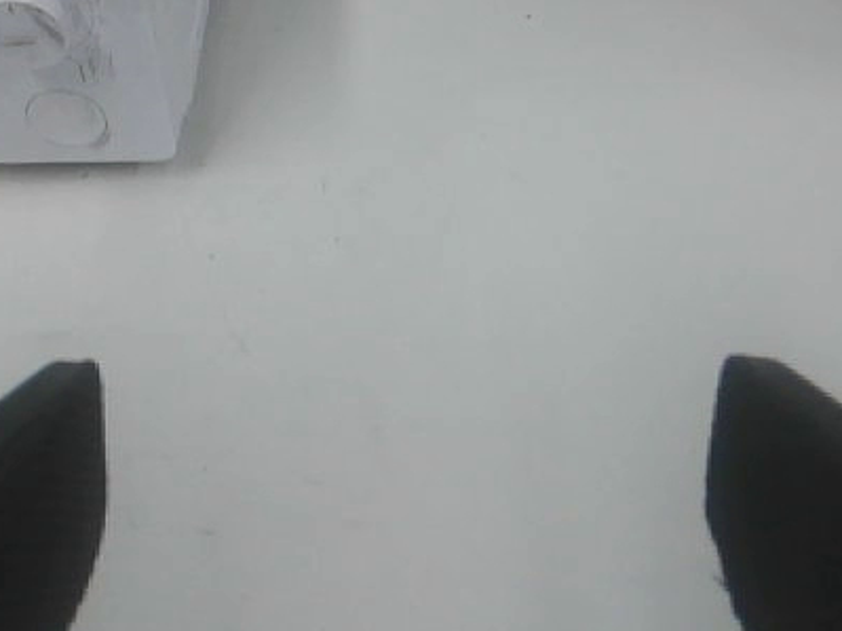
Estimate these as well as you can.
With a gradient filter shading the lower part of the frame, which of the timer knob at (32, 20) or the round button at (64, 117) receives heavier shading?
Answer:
The round button.
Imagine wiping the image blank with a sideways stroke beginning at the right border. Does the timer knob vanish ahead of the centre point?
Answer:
No.
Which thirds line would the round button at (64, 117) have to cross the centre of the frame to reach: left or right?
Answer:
Right.
